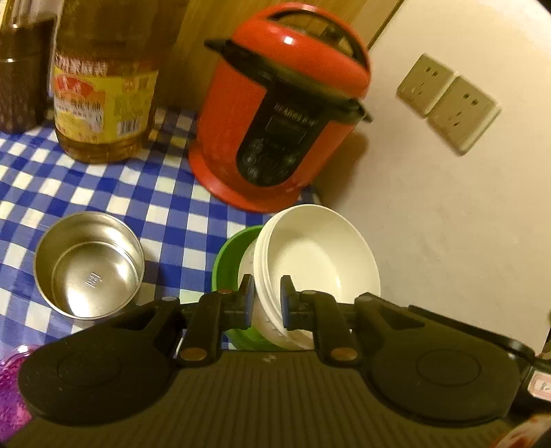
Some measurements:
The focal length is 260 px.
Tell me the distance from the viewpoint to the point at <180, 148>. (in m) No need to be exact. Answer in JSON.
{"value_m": 0.41}
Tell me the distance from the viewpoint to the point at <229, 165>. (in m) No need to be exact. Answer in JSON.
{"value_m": 0.32}
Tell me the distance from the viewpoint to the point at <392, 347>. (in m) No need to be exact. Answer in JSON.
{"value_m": 0.06}
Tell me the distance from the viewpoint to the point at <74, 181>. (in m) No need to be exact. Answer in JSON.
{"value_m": 0.27}
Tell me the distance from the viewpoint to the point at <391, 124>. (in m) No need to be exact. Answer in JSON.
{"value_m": 0.36}
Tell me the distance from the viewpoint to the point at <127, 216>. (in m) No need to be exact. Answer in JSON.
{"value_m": 0.28}
